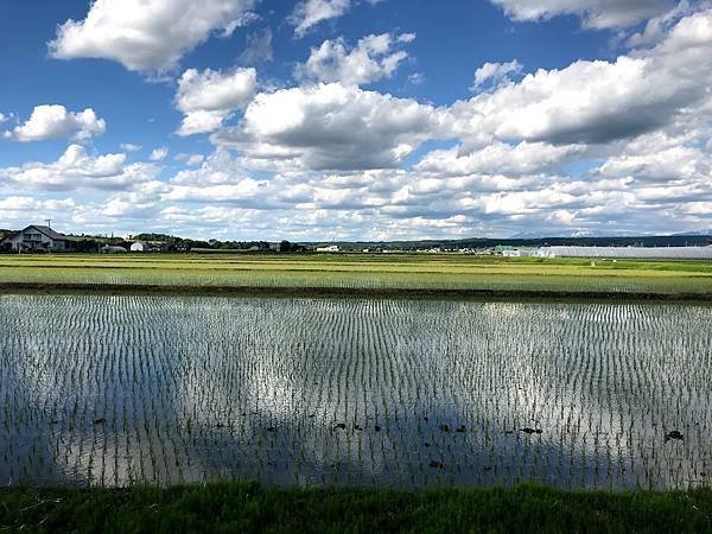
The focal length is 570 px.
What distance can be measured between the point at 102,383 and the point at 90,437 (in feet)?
10.5

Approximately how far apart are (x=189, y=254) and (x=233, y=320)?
59.4 metres

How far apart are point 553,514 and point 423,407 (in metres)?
4.24

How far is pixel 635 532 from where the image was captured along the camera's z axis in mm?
4730

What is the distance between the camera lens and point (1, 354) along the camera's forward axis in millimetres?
13016

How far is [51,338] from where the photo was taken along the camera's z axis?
49.5 ft

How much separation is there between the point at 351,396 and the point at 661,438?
4.63 m

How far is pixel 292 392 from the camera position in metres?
9.88

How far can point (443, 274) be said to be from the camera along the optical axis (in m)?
39.8

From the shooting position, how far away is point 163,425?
795 centimetres

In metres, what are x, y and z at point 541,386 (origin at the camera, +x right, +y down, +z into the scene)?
(3.52, 2.26, 10.84)

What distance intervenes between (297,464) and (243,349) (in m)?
7.64

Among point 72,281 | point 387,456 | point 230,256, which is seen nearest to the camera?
point 387,456

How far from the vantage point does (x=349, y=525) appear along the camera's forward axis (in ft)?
15.5

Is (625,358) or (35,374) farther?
(625,358)

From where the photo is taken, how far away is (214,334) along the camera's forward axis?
1627cm

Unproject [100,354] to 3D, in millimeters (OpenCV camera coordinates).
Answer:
(-5885, 2007, 13141)

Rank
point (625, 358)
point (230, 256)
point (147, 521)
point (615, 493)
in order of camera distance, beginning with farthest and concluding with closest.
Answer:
point (230, 256)
point (625, 358)
point (615, 493)
point (147, 521)

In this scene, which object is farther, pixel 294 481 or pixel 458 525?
pixel 294 481

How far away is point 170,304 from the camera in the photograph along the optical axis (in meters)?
23.7

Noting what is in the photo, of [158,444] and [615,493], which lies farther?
[158,444]

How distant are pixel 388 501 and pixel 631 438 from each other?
4359 millimetres

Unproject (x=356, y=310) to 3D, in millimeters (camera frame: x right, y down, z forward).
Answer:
(23, 1712, 22562)
